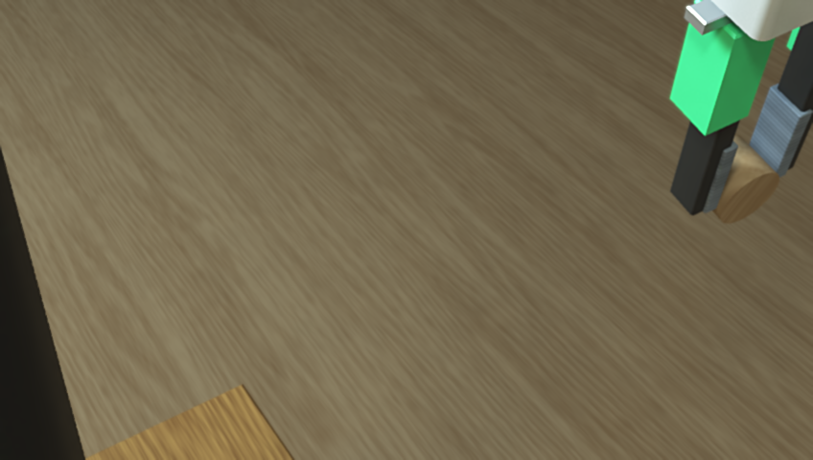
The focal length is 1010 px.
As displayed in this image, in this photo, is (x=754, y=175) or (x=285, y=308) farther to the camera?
(x=285, y=308)

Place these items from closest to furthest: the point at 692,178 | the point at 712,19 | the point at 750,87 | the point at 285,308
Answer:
the point at 712,19, the point at 750,87, the point at 692,178, the point at 285,308

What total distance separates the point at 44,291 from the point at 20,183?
0.32 metres

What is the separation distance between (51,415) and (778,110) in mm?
351

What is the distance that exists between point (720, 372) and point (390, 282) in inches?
22.71

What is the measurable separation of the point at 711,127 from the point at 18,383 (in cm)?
29.5

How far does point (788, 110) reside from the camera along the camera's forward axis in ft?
1.42

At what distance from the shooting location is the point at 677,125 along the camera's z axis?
214.8 cm

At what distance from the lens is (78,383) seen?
1.61 metres

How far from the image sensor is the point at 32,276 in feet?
0.57

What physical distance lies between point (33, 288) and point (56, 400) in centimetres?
2.7

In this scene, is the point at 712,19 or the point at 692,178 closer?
the point at 712,19

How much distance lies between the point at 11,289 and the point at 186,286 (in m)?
1.64

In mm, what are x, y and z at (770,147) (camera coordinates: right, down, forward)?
(165, -38, 455)

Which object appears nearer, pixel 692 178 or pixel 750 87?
pixel 750 87

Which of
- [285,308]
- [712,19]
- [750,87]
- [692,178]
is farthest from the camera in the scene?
[285,308]

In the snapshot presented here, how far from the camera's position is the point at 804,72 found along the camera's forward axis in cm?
41.7

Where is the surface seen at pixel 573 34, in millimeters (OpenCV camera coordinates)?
(402, -471, 2417)

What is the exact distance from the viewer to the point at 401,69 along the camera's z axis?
229.3cm

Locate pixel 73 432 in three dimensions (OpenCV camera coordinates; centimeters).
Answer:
(-6.7, 4.1, 20.2)

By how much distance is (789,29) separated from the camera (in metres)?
0.34

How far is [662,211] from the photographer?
76.35 inches

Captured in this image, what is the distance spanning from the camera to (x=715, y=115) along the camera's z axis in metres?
0.39
